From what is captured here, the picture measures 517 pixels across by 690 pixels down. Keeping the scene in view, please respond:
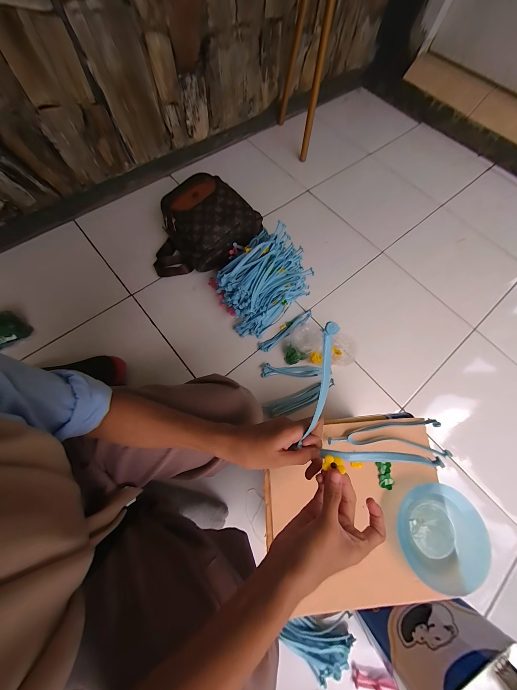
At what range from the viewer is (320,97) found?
107.3 centimetres

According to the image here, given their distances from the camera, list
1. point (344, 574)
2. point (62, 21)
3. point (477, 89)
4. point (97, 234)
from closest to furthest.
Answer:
1. point (344, 574)
2. point (62, 21)
3. point (97, 234)
4. point (477, 89)

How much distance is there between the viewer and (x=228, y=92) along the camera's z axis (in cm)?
81.3

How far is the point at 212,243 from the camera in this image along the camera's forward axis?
66.7 centimetres

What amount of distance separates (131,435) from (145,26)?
98.6 centimetres

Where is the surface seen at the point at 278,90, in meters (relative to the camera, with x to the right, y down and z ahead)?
(0.079, -1.018, 0.921)

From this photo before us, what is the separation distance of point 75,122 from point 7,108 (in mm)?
138

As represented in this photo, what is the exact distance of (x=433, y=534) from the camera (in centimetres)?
34.8

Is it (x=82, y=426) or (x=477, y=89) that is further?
(x=477, y=89)

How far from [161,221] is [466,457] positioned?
1.362 metres

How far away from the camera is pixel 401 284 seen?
0.827 metres

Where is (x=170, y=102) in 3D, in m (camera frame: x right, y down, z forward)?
(-0.279, -0.768, 0.730)

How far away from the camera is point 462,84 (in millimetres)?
956

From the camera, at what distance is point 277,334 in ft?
2.320

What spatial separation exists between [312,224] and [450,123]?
2.786 feet

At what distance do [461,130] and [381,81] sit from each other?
434mm

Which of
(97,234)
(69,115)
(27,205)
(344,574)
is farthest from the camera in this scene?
(97,234)

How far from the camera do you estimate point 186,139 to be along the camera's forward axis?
0.837 metres

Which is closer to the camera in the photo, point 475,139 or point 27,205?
point 27,205

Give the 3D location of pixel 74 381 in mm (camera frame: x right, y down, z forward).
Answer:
(-222, 44, 278)

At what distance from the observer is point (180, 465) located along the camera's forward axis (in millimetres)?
347

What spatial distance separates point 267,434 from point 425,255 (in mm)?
946

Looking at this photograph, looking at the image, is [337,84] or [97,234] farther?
[337,84]
